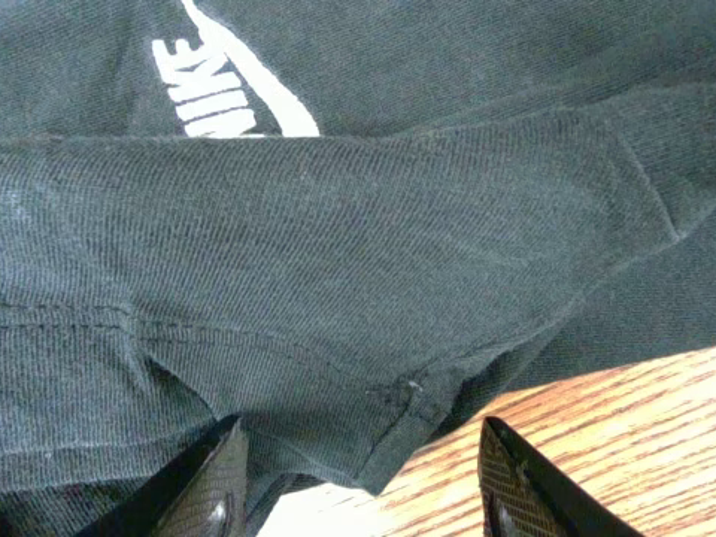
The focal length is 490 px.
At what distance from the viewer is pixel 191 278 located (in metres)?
0.085

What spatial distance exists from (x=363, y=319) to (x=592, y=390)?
54 millimetres

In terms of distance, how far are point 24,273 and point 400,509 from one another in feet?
0.296

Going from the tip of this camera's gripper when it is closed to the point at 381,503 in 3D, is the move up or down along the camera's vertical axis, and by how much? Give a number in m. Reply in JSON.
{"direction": "down", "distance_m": 0.019}

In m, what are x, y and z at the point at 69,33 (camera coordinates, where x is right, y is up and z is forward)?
(-0.061, 0.050, 0.102)

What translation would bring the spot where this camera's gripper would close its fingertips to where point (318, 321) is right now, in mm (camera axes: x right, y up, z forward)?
(-8, 24, -4)

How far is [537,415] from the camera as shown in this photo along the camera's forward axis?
10.5 cm

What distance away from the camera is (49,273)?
0.085m

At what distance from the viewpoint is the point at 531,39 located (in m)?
0.096

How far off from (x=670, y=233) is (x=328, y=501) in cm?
9.1

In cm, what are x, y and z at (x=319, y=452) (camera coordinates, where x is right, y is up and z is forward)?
(-0.8, -3.9, 10.3)

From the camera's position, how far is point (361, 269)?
8.6 cm

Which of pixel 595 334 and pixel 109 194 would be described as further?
pixel 595 334

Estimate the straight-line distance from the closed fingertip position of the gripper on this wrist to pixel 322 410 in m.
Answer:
0.011

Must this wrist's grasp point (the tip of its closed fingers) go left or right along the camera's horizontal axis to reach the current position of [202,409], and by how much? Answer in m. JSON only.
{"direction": "left", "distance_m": 0.033}

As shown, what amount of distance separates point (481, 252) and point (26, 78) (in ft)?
0.332

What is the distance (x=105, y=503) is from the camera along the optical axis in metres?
0.103

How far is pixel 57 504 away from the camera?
0.340 feet

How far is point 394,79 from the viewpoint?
0.099 meters

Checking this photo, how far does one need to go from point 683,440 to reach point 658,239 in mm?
48

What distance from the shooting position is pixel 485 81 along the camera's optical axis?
9.8cm

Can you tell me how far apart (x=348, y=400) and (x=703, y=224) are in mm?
80

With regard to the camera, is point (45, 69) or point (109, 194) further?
point (45, 69)

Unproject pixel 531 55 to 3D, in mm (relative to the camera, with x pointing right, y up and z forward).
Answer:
(35, 43, 97)
